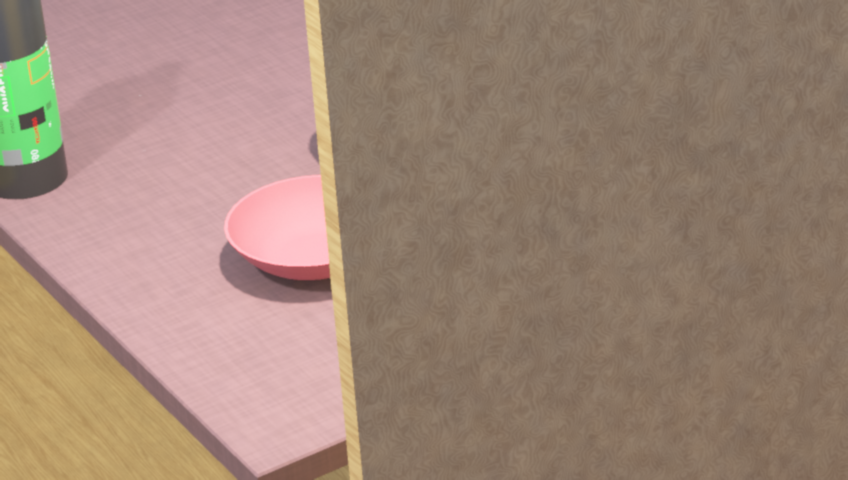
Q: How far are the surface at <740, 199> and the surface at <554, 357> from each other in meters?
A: 0.20 m.
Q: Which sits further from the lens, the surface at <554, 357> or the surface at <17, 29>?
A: The surface at <17, 29>.
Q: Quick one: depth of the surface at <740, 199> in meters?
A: 1.97 m.
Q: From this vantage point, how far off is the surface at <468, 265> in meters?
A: 1.84 m.
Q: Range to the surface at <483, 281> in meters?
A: 1.85 m.
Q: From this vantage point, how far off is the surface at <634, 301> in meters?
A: 1.95 m.
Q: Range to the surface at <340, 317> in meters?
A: 1.81 m.
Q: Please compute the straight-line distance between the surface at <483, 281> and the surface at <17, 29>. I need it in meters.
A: 0.75 m.
